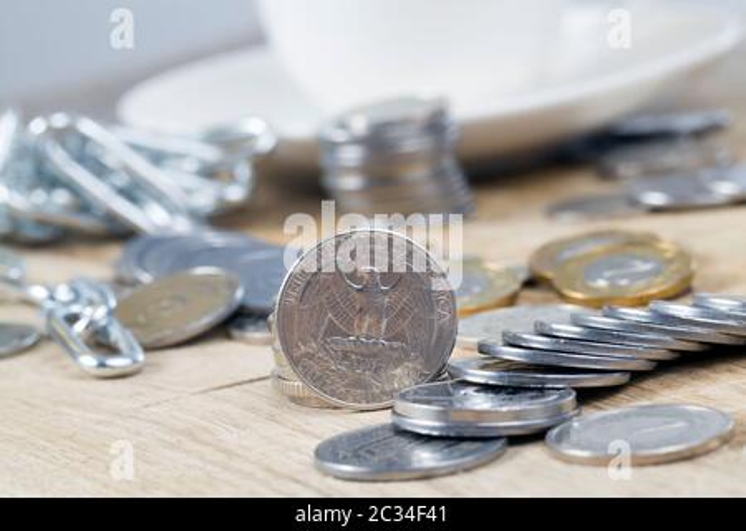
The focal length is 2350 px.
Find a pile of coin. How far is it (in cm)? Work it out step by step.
Position in the image: (614, 267)
Opposite edges: (531, 266), (693, 271)
Span in pixels = sqrt((693 - 531)^2 + (271 - 266)^2) = 162 px
True span ≈ 2.6 cm
Distance = focal length * true span / span in pixels = 2350 * 2.6 / 162 = 37.7 cm
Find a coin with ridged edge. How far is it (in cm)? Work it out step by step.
Position in the image: (400, 455)
Opposite edges: (315, 457), (504, 450)
Span in pixels = sqrt((504 - 315)^2 + (457 - 450)^2) = 189 px
True span ≈ 2.5 cm
Distance = focal length * true span / span in pixels = 2350 * 2.5 / 189 = 31.1 cm
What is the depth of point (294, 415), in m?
0.334
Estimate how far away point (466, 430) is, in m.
0.308
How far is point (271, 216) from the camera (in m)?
0.479
